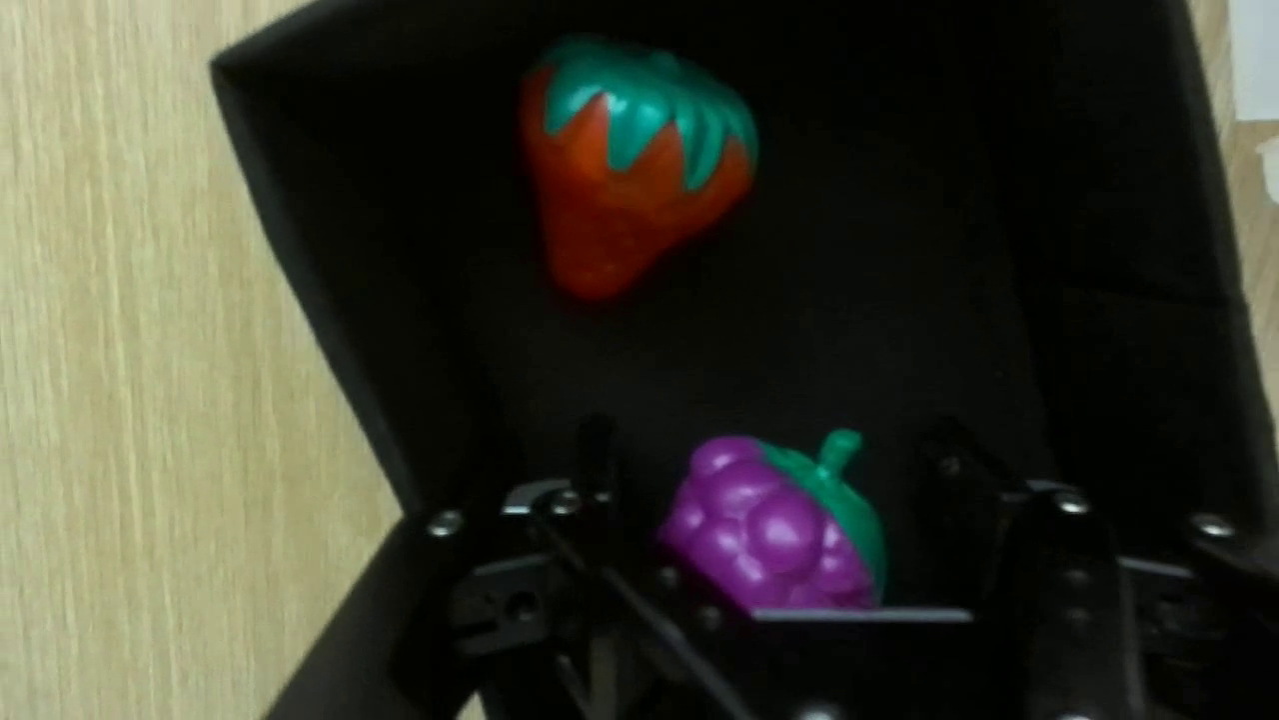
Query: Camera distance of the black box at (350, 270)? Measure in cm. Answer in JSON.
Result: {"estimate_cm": 12.4}
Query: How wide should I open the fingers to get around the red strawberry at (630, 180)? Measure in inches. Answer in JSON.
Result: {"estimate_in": 1.5}
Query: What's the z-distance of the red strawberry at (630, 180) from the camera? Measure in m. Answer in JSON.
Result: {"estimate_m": 0.118}
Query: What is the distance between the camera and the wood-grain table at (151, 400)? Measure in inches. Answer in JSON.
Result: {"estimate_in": 7.1}
